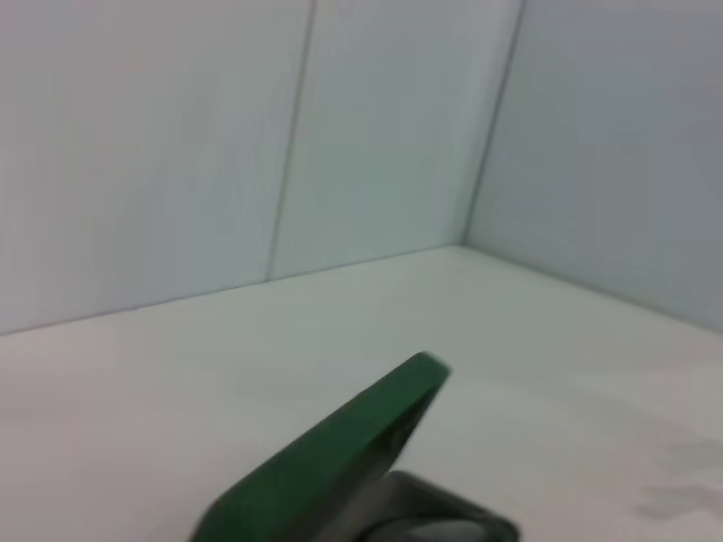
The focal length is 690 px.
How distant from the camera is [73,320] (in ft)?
1.444

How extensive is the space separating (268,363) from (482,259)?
1.548ft

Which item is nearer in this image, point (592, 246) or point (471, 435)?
point (471, 435)

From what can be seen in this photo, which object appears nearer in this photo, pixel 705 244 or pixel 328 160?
pixel 328 160

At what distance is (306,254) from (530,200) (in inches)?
14.20

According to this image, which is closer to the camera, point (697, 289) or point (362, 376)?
point (362, 376)

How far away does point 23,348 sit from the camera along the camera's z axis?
396 millimetres

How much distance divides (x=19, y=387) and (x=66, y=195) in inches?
4.49

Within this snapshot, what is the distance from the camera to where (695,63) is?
74.1 centimetres

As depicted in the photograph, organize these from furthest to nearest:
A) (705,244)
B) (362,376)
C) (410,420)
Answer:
(705,244) → (362,376) → (410,420)

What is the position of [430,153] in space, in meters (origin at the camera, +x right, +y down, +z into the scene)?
(0.085, -0.134, 0.761)

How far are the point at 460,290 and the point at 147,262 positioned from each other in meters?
0.340

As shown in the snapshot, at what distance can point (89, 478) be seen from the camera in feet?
0.987

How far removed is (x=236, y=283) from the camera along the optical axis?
55.7cm

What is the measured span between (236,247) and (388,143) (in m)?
0.215

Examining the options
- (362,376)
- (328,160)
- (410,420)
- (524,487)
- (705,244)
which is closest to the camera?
(410,420)

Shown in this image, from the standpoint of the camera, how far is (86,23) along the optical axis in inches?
14.86

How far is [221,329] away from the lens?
47.9 cm

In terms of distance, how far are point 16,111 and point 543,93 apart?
63.7 cm

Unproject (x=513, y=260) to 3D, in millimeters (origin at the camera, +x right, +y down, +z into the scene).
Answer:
(203, -18, 878)

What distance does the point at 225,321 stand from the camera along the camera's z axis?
493 millimetres

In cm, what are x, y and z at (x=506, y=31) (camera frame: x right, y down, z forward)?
(18.1, -28.9, 82.2)

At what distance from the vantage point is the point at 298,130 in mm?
557
